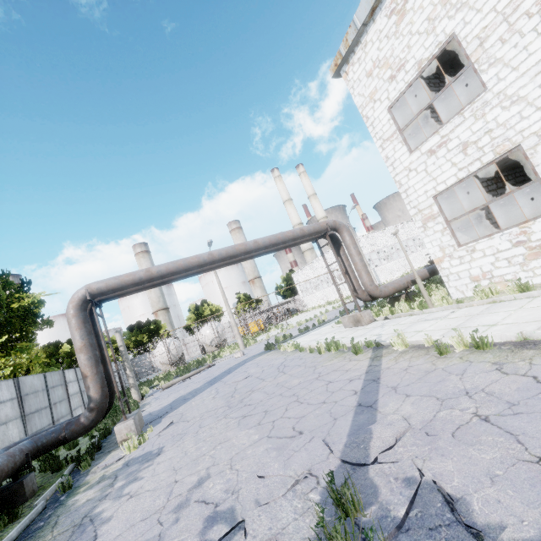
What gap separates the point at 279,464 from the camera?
12.6 ft

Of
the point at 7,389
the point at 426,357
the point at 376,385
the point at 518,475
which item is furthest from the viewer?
the point at 7,389

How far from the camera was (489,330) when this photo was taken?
5.93 metres

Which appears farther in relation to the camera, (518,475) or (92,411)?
(92,411)

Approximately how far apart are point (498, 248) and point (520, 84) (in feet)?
15.0

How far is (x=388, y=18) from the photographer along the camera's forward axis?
9.73 metres

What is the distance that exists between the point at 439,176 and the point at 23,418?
68.4ft

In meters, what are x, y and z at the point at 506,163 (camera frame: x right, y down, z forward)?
(10.49, -4.75, 12.01)

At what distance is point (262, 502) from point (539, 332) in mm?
5131

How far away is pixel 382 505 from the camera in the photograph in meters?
2.52

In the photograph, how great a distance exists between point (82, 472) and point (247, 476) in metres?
6.17

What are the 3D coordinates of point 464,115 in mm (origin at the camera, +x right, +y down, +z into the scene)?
(6124, -4897, 8539)

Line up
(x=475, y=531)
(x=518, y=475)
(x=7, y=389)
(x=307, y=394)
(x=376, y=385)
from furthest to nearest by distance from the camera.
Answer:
(x=7, y=389) → (x=307, y=394) → (x=376, y=385) → (x=518, y=475) → (x=475, y=531)

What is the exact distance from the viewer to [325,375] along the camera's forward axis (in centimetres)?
730

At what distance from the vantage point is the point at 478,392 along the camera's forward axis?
3787 millimetres

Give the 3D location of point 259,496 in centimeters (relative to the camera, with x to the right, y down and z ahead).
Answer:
(-13, 280, 335)

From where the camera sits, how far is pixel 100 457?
8.00 meters

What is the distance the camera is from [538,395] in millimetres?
3254

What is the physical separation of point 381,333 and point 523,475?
7.56m

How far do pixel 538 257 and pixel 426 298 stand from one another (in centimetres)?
336

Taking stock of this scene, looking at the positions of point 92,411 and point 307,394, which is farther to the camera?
point 92,411

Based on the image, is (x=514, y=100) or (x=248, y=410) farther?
(x=514, y=100)

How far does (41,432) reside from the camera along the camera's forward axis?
8.74 m
